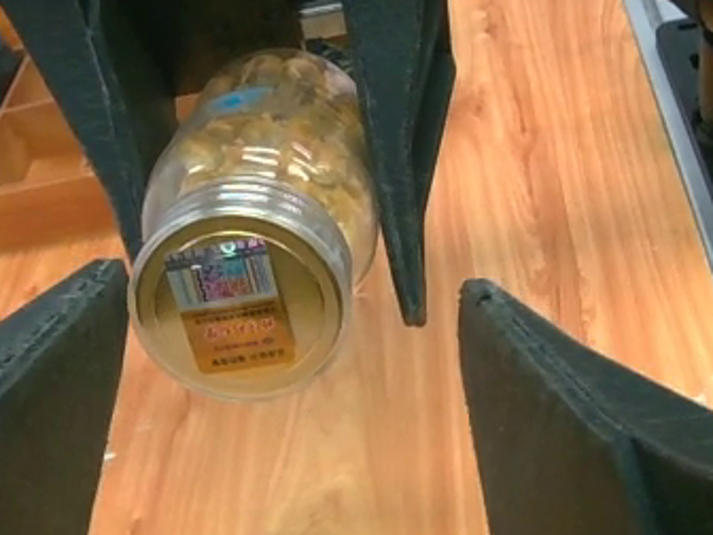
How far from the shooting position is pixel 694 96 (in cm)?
45.3

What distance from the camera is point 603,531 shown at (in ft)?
0.27

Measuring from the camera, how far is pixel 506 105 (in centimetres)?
49.7

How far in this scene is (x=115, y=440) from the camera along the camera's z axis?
40.5cm

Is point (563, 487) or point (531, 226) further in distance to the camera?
point (531, 226)

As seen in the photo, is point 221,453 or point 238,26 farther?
point 221,453

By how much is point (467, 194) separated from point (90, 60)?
1.014 ft

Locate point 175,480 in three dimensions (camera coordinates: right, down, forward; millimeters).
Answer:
(-83, 97, 383)

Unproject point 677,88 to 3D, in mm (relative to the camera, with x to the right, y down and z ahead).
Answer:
(176, -99, 460)

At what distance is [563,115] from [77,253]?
11.90 inches

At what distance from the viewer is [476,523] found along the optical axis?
0.34 metres

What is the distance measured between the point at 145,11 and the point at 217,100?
3.7 centimetres

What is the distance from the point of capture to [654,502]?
7.1cm

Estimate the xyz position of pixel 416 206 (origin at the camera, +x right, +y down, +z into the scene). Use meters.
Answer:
(0.013, -0.014, 0.185)

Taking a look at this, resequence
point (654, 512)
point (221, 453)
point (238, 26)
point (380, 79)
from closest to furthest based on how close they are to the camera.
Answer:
1. point (654, 512)
2. point (380, 79)
3. point (238, 26)
4. point (221, 453)

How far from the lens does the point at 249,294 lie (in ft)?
0.47

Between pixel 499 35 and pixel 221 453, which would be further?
pixel 499 35

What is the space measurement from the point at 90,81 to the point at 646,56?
15.89 inches

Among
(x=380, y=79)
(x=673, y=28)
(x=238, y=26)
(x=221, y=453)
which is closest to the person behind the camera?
(x=380, y=79)

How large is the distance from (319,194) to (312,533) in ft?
0.75

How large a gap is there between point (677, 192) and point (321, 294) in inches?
12.80

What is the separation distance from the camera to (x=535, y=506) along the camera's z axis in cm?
10.5

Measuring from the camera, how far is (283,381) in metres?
0.15
